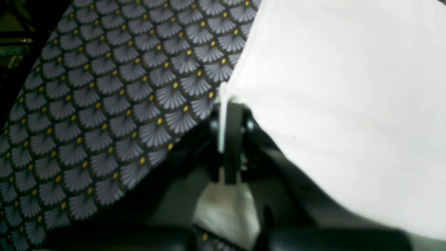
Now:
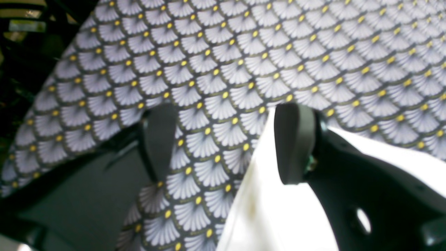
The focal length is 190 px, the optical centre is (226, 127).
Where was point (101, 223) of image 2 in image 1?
on the gripper
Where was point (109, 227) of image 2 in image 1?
on the gripper
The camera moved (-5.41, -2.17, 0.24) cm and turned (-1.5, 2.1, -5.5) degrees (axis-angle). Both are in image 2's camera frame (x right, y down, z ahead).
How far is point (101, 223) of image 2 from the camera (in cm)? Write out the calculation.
Same point in image 1: it moves with the camera, so can't triangulate
Depth by eye ≈ 6.2 cm
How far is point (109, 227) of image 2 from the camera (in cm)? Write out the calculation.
Same point in image 1: it moves with the camera, so can't triangulate
Depth by eye ≈ 6.5 cm
